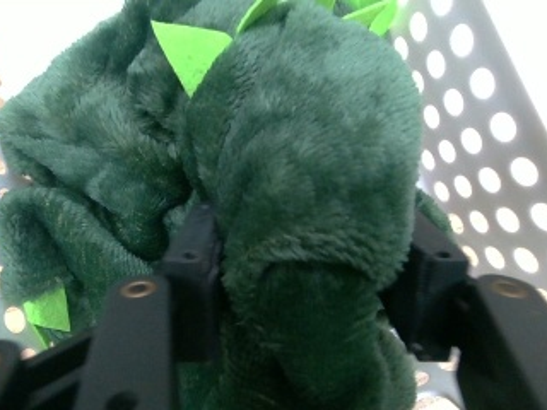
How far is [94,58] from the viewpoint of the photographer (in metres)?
0.123

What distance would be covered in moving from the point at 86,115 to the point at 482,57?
0.395 ft

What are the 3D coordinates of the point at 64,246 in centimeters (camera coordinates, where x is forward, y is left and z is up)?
(11.7, 6.8, -1.4)

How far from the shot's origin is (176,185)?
4.74 inches

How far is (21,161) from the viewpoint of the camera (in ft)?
0.415

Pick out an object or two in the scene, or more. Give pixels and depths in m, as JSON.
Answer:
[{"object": "toy", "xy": [299, 163], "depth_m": 0.056}]

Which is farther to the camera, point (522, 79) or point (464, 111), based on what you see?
point (464, 111)

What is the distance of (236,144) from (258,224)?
1.5cm

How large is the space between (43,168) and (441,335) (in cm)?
13.0

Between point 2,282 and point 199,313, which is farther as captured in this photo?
point 2,282

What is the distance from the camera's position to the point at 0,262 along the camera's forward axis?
117 millimetres

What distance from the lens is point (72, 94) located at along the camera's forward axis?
11.8 centimetres

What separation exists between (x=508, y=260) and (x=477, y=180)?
1.17 inches

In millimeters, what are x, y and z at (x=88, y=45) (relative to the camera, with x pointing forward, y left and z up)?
(123, 63, 54)

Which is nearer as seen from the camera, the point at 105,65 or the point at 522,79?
the point at 522,79

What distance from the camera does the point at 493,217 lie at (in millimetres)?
129

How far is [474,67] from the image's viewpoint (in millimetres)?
111

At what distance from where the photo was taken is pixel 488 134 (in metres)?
0.116
